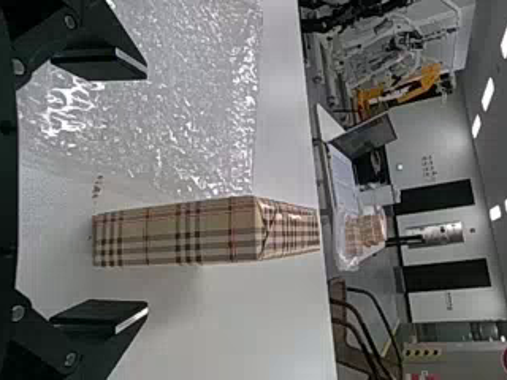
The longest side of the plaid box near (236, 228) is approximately 0.13 metres.
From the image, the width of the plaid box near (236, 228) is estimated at 0.03 metres.
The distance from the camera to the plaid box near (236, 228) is 0.17 metres.
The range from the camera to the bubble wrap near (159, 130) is 0.26 metres.
